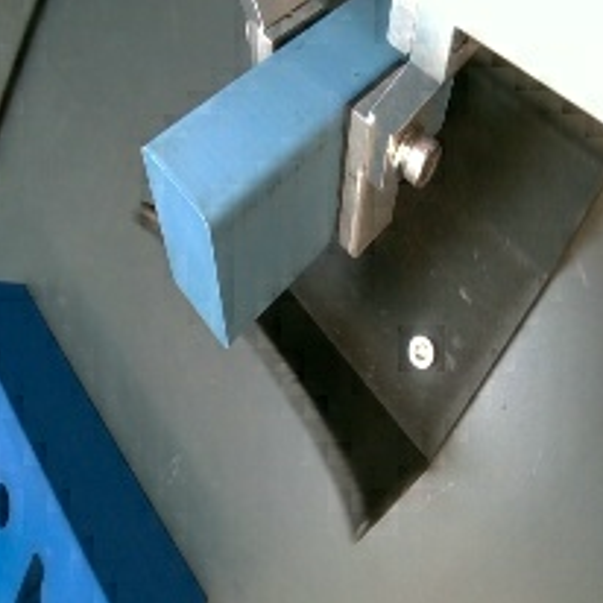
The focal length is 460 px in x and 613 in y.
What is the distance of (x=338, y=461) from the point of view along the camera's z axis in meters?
0.142

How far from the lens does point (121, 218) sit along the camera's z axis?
29.0 cm

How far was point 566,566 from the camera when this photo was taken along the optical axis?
166mm

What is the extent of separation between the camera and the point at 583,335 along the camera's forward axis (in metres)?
0.166

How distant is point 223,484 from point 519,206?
6.80 inches

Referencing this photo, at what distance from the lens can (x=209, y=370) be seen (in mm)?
250

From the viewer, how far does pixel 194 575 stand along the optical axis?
249mm

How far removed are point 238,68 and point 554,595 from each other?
23.1 cm

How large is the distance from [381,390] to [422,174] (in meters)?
0.091

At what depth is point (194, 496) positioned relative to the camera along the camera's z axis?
9.89 inches

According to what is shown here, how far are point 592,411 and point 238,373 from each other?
0.156 m

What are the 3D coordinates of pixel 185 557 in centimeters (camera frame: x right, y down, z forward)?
(-6.3, 10.5, 25.2)

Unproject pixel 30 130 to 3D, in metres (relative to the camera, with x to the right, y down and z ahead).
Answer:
(-0.209, -0.099, 0.346)

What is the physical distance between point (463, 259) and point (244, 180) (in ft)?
0.356

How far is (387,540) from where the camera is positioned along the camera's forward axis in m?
0.199

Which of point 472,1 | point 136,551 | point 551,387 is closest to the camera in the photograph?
point 472,1

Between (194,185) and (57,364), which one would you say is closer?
(194,185)

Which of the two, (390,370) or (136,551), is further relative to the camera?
(136,551)

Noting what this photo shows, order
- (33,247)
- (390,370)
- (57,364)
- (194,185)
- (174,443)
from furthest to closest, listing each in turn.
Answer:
(33,247)
(57,364)
(174,443)
(390,370)
(194,185)

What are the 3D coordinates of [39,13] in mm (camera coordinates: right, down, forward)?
(-205, -169, 346)

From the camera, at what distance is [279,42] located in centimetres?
13.3

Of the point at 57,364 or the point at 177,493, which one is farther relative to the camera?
the point at 57,364

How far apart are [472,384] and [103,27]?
0.959 feet
